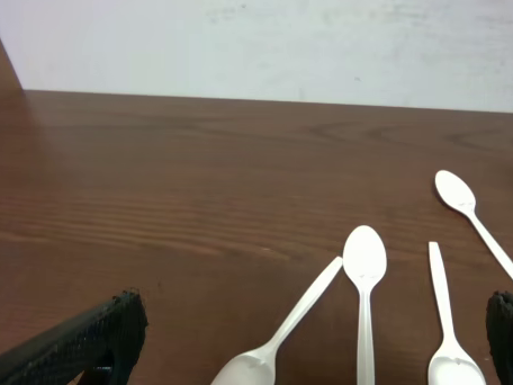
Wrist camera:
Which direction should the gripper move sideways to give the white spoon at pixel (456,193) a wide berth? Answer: left
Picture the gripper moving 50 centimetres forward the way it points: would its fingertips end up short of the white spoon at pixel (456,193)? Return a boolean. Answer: False
